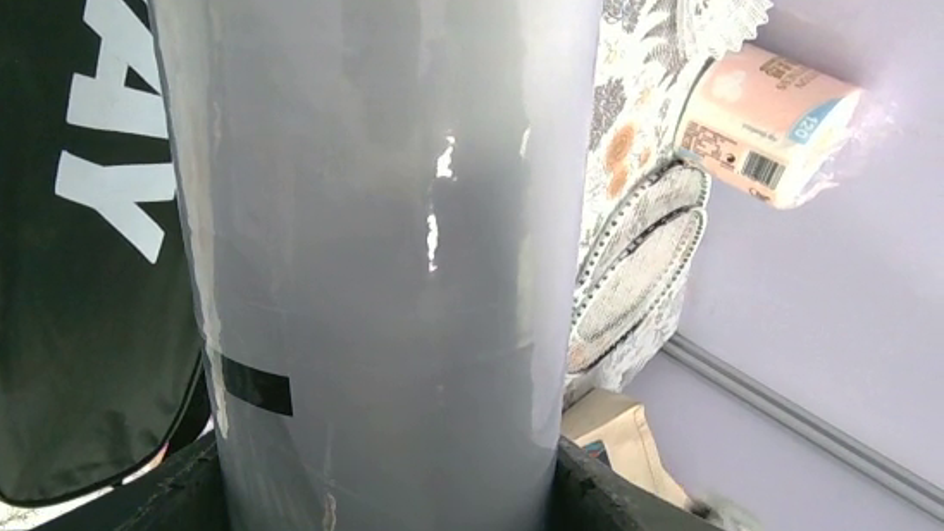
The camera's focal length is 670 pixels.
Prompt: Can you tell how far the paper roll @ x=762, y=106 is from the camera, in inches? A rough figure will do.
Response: 21 inches

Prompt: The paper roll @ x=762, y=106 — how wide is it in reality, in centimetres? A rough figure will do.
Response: 12 centimetres

